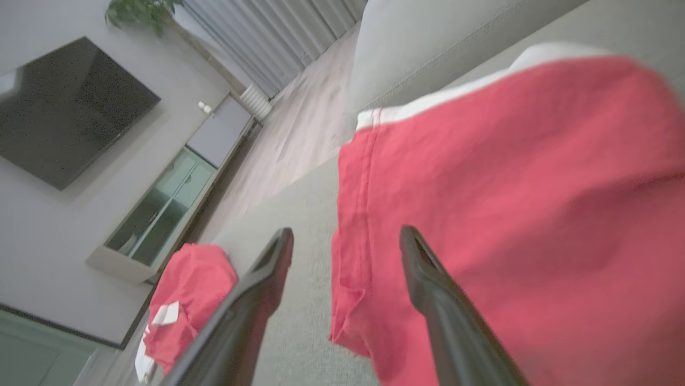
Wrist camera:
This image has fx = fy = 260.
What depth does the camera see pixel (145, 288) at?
About 6.3 feet from the camera.
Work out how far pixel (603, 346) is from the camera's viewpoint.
Depth: 0.3 feet.
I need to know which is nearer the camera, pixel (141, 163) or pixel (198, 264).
Pixel (198, 264) is closer.
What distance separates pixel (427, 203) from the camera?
It's roughly 0.5 feet from the lens.
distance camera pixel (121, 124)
Approximately 6.8 feet.
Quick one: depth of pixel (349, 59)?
Close to 7.3 feet.
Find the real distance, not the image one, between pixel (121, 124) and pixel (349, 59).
~6.4 feet
